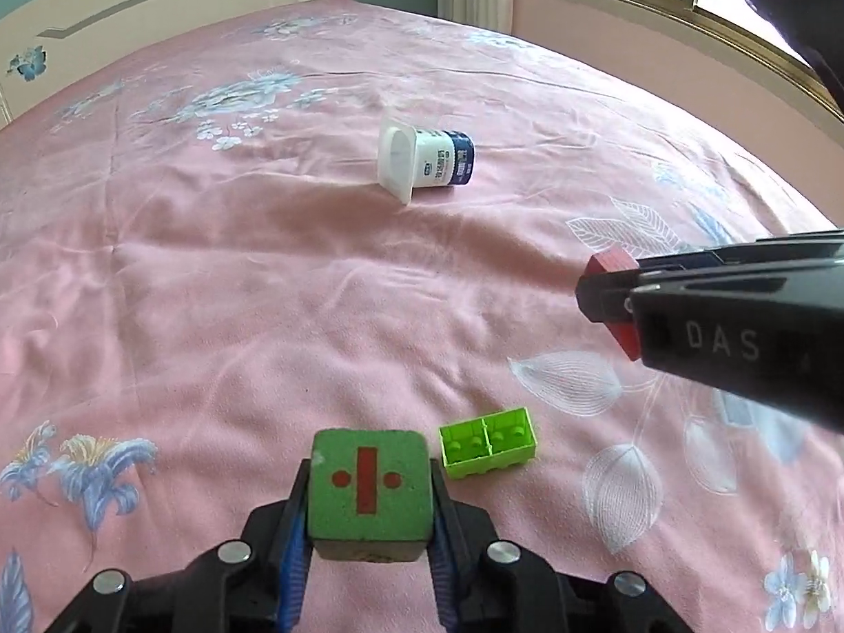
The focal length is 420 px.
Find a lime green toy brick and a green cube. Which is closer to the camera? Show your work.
Lime green toy brick: pixel (488, 443), depth ≈ 18.8 cm
Green cube: pixel (369, 487), depth ≈ 9.8 cm
Depths: 9.8 < 18.8
Closer to the camera: green cube
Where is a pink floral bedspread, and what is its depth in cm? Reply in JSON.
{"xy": [162, 298], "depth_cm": 28.3}
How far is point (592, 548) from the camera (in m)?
0.17
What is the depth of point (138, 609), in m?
0.06
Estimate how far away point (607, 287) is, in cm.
13.3
